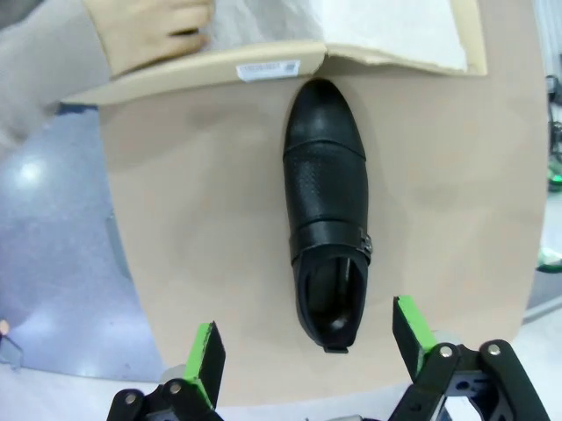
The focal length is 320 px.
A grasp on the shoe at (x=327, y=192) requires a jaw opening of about 7.8 cm.
